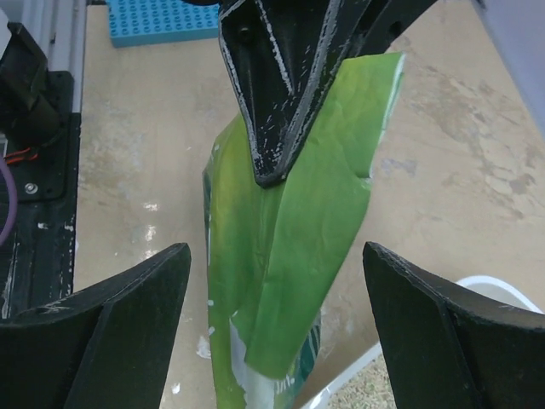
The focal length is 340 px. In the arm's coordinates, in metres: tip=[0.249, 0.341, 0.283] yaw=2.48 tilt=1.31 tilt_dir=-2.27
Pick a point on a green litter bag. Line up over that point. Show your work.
Green litter bag: pixel (278, 242)
Where the gripper would land: (276, 249)
Gap right in the image ≈ -0.002 m
Gap up in the image ≈ -0.005 m, ignoring height (the point only appears above the landing spot because of the viewpoint)
Image right, in the arm's axes = (cos(yaw), sin(yaw)) = (cos(2.48), sin(2.48)) = (-0.789, 0.614)
Image up, in the arm's axes = (-sin(yaw), cos(yaw)) = (-0.614, -0.789)
Move = gap right × image right + gap up × image up = -0.002 × (-0.789, 0.614) + (-0.005) × (-0.614, -0.789) = (0.005, 0.003) m
New position = tip + move = (0.249, 0.341) + (0.005, 0.003) = (0.254, 0.344) m
Length of the move = √(0.005² + 0.003²) = 0.006 m
Lined up already (within 0.02 m)? 0.006 < 0.02, so yes
